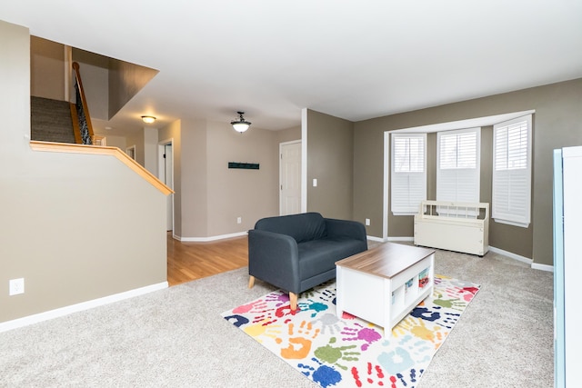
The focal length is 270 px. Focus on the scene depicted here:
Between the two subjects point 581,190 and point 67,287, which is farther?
point 67,287

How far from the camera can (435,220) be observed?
15.2ft

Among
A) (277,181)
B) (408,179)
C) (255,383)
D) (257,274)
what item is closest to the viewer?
(255,383)

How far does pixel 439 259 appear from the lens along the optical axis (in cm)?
410

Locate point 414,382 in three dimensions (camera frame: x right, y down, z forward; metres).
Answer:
(0.73, 1.11, 1.61)

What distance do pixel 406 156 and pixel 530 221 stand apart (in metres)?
2.11

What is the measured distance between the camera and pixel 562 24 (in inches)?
85.4

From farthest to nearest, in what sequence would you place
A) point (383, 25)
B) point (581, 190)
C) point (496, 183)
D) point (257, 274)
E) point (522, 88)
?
point (496, 183)
point (522, 88)
point (257, 274)
point (383, 25)
point (581, 190)

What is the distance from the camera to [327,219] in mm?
3717

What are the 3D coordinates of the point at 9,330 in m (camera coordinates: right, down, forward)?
(-2.25, 1.09, 2.17)

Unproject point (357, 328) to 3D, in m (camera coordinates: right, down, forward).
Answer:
(0.54, 1.09, 2.20)

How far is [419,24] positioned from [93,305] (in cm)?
378

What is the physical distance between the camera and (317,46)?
2514 mm

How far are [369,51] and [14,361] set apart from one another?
3.68 m

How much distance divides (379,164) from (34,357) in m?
5.16

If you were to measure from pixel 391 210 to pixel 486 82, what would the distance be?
2592 mm

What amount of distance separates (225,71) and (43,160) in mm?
1905

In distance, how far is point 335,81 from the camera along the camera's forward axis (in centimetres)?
336

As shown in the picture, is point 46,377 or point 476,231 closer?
point 46,377

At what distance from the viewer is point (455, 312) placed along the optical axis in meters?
2.47

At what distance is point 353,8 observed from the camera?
6.44 feet

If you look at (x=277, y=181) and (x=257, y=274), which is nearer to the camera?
(x=257, y=274)

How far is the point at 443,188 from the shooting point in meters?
4.98
